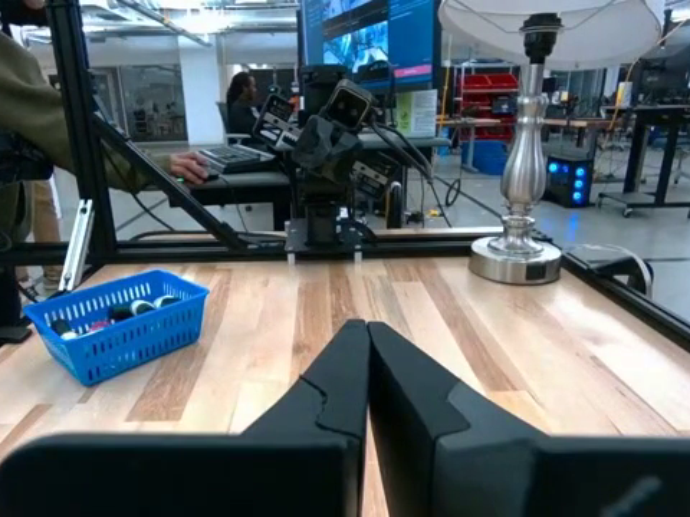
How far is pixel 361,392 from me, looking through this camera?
roughly 7 centimeters
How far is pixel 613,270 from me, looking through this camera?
roughly 66 centimeters
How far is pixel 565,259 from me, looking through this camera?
roughly 72 centimeters
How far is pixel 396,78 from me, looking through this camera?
roughly 116 centimeters
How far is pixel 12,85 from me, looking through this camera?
roughly 71 centimeters
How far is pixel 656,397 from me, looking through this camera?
roughly 41 centimeters
